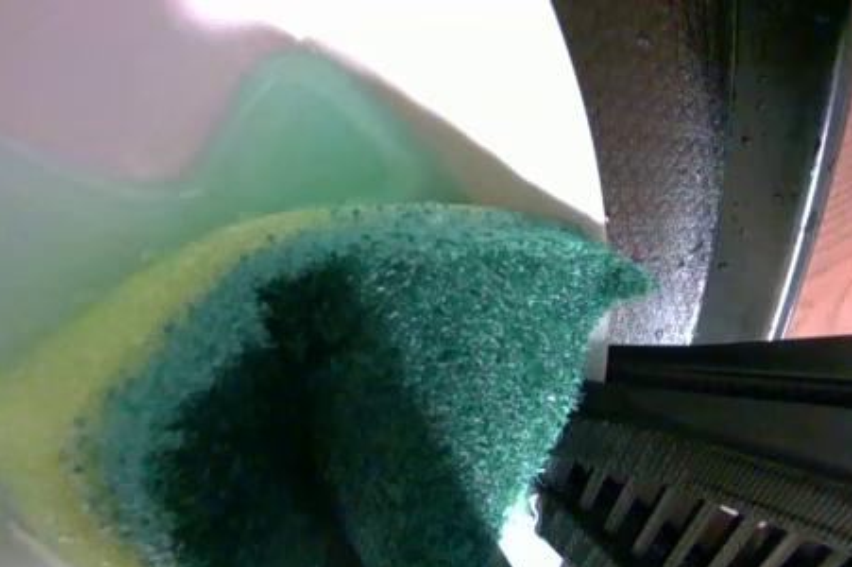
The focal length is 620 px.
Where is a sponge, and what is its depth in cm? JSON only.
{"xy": [305, 397], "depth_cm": 7.6}
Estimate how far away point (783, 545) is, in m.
0.075
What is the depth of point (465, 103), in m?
0.078
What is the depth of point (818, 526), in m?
0.069
